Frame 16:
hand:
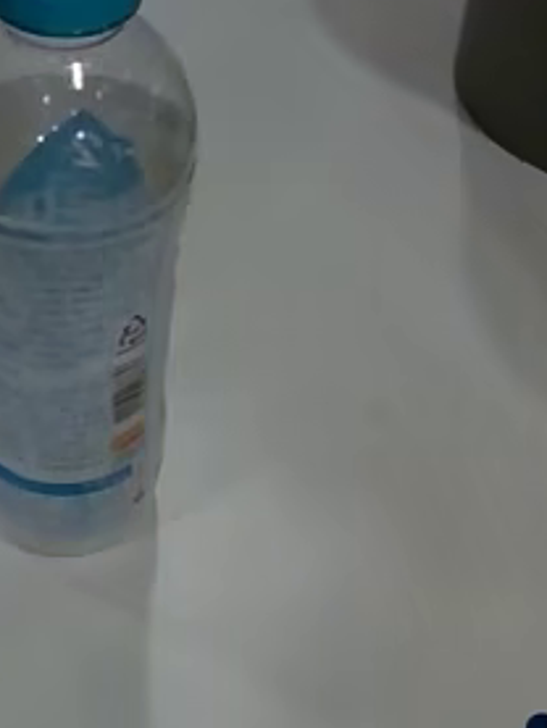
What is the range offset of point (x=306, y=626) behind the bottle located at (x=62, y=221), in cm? 11.3 cm
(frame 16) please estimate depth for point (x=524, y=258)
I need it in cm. 47.1 cm
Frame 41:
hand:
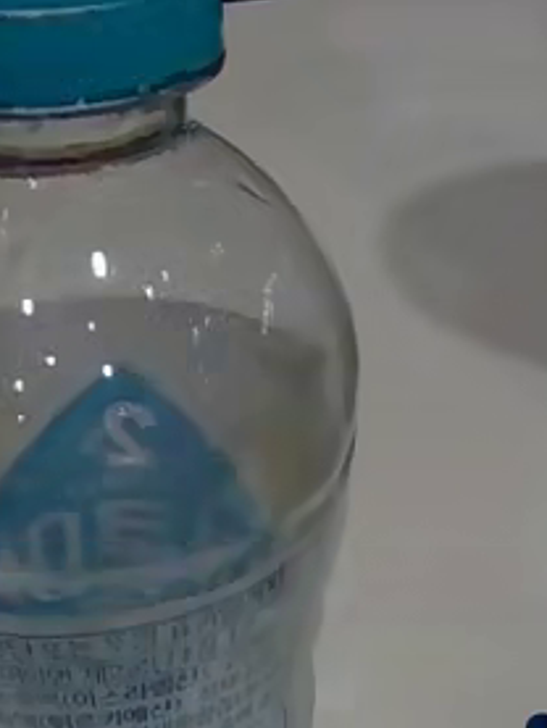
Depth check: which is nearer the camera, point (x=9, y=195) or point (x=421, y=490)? Point (x=9, y=195)
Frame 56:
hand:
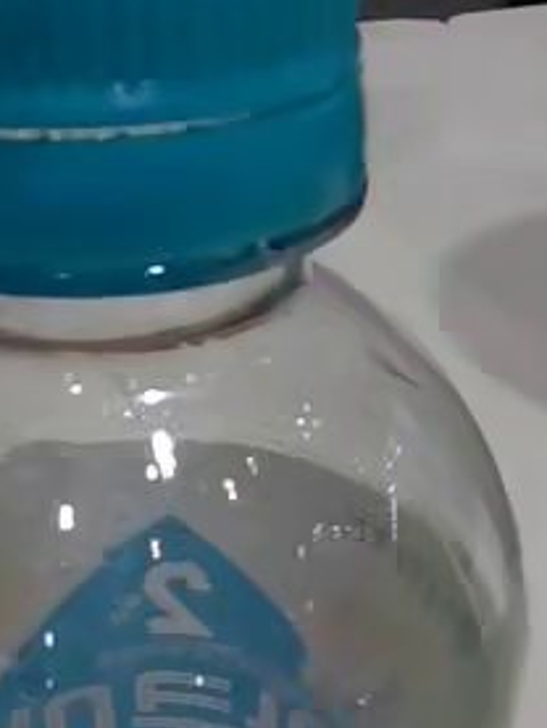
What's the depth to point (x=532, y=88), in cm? 74.0 cm
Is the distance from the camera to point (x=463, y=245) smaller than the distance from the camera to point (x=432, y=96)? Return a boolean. True
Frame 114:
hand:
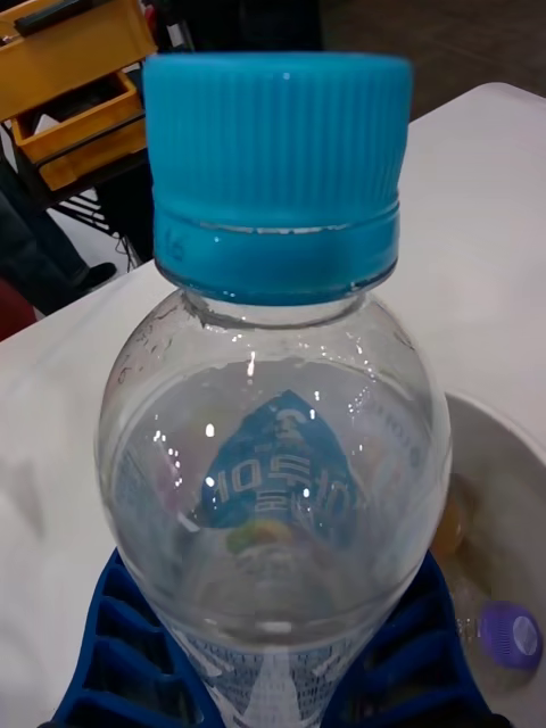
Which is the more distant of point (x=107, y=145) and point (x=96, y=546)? Point (x=107, y=145)
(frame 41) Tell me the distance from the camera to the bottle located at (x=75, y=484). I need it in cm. 9.4 cm
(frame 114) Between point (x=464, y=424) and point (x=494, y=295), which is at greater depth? Point (x=494, y=295)
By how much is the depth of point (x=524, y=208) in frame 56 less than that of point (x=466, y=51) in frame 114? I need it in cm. 198.8 cm
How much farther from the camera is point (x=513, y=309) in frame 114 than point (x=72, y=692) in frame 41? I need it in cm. 45.7 cm
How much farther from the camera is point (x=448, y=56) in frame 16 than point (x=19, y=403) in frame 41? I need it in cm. 46.8 cm
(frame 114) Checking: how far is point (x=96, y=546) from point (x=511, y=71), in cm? 293.0 cm
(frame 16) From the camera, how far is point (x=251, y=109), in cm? 51.5 cm
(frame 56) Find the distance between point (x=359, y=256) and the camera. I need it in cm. 51.5 cm
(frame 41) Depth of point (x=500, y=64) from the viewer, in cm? 74.7 cm
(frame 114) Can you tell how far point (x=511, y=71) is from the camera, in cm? 232.2 cm
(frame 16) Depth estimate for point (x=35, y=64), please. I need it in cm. 21.7 cm
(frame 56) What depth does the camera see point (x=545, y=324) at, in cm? 45.5 cm
